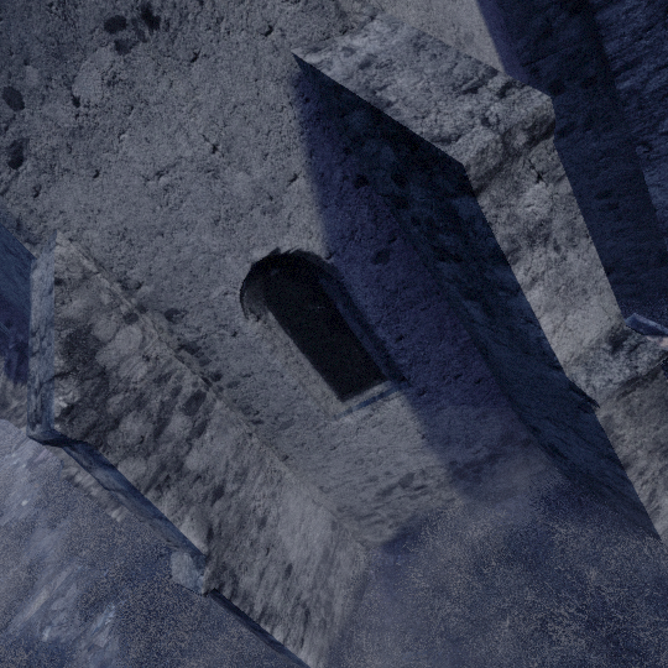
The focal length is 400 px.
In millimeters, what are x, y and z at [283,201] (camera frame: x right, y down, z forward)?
(-420, -1125, 3262)

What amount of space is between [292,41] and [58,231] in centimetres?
247

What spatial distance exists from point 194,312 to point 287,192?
1481 millimetres

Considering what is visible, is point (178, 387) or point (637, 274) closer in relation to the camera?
point (178, 387)

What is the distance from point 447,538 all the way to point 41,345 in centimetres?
452

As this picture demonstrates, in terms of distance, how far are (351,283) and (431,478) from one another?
269 cm

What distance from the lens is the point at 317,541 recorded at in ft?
15.6

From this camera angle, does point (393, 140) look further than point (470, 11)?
No

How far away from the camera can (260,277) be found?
3763 millimetres

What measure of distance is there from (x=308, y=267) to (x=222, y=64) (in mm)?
1730

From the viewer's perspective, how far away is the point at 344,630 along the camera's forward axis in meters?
4.76

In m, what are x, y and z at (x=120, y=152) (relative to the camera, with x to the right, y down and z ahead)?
(-1.72, -1.46, 3.11)

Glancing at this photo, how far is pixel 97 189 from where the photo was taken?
129 inches

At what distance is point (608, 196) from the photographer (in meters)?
4.90

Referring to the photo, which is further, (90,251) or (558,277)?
(90,251)

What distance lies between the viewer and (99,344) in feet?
11.1

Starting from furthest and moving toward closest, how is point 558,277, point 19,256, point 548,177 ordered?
point 19,256 → point 558,277 → point 548,177

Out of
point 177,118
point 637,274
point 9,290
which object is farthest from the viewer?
point 9,290

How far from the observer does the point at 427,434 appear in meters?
4.50

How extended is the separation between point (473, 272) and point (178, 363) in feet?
9.40

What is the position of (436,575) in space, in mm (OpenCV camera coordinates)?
(1101, 2587, 4426)

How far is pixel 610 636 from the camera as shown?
3436mm

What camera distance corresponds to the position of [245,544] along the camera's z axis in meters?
4.04
